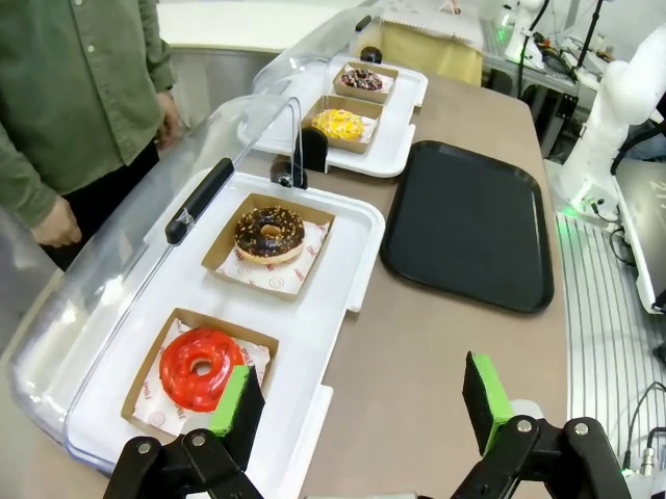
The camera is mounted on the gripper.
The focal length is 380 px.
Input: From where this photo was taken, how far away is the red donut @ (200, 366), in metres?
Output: About 0.369m.
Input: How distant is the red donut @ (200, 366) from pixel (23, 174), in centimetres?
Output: It's about 41.5cm.
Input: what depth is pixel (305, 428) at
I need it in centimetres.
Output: Estimated at 34.3cm.
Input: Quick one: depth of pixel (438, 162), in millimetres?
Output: Its depth is about 670mm.
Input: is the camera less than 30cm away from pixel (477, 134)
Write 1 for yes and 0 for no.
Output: 0
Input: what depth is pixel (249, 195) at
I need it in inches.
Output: Around 20.7in.
